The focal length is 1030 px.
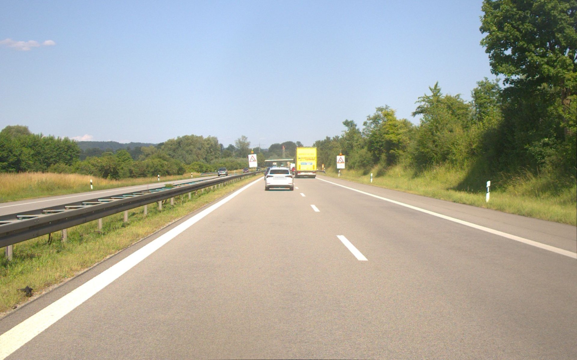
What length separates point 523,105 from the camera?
160 ft

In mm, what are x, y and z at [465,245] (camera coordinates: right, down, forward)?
(3363, 1296, 19381)

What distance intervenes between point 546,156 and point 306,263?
33.9 meters

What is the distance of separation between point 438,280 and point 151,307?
4398 mm

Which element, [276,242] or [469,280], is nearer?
[469,280]

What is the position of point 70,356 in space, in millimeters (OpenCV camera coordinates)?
(-1667, 1388, 7957)

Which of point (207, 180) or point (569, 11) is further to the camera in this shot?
point (207, 180)

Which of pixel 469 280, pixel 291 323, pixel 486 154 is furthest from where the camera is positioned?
pixel 486 154

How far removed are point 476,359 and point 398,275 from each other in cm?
600

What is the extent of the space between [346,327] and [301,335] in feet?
2.14

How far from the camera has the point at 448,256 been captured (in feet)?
56.1

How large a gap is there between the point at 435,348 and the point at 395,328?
106cm

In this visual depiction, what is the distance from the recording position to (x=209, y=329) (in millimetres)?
9410

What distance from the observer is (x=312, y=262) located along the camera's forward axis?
52.6ft

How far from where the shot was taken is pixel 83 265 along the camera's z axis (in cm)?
1470

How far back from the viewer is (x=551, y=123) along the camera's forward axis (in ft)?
166

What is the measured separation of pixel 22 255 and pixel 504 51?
115 feet

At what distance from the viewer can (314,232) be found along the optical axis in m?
23.2

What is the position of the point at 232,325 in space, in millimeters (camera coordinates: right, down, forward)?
(-515, 1415, 9790)

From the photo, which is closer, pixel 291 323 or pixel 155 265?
pixel 291 323

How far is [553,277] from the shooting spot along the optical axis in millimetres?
13924

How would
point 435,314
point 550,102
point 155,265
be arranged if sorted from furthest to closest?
point 550,102 → point 155,265 → point 435,314

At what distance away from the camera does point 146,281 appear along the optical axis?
13102mm
